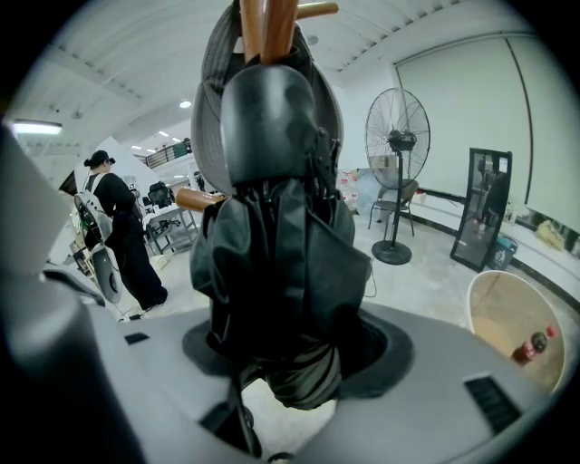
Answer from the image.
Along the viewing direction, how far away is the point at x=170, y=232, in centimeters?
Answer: 205 cm
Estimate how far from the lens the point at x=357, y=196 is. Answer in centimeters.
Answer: 220 cm
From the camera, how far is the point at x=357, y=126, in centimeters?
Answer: 219 cm
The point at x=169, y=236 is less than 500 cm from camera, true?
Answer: Yep
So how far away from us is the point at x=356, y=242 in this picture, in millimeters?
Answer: 1548 mm
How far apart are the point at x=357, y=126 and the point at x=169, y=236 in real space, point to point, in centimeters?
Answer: 420 cm
